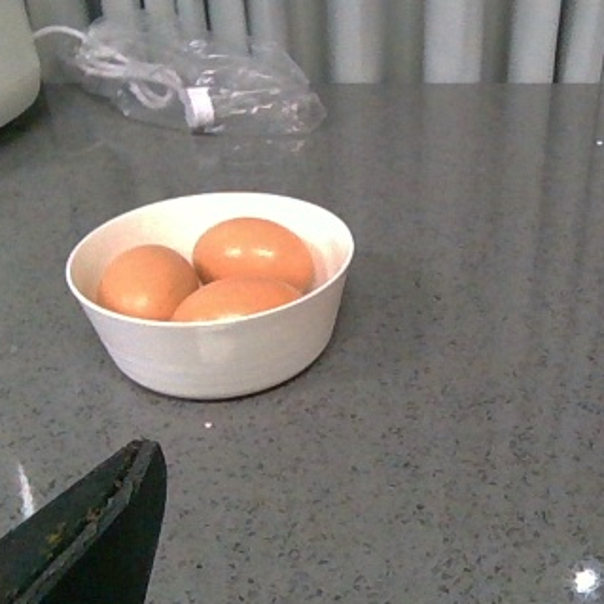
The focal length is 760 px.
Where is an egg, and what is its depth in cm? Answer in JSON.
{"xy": [258, 248], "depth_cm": 34.3}
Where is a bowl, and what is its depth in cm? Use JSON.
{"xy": [230, 358], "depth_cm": 29.0}
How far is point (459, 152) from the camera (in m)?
0.575
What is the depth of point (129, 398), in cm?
31.4
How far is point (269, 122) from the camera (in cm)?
60.3
